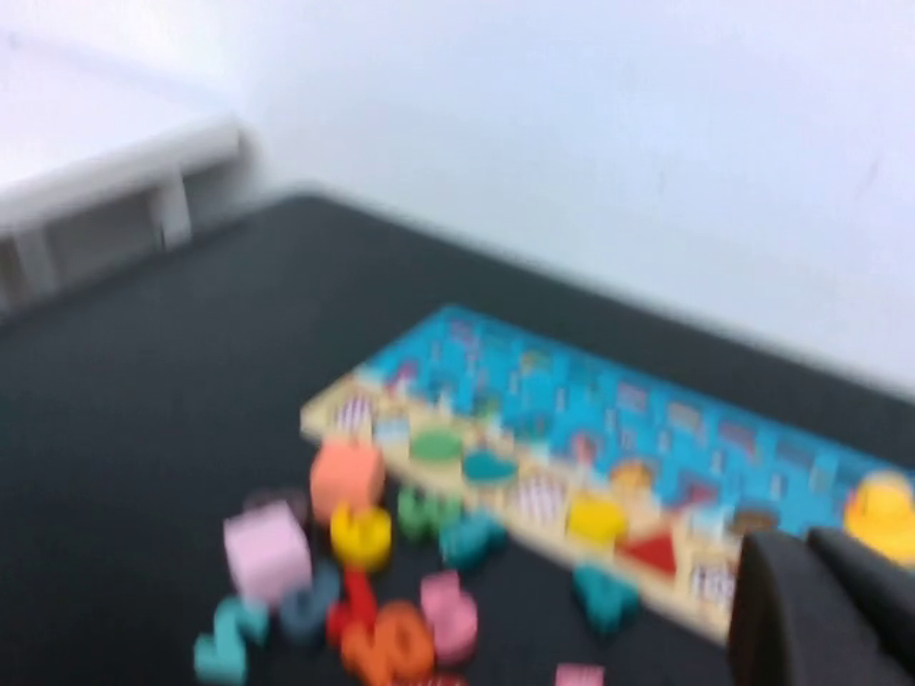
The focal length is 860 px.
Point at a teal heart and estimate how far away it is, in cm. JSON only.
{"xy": [483, 468], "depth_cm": 48.8}
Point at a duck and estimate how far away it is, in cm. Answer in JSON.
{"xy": [881, 506], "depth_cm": 42.1}
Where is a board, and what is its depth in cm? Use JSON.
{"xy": [569, 429], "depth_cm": 51.4}
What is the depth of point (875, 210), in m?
0.513
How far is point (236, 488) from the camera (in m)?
0.483
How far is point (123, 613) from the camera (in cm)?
41.5
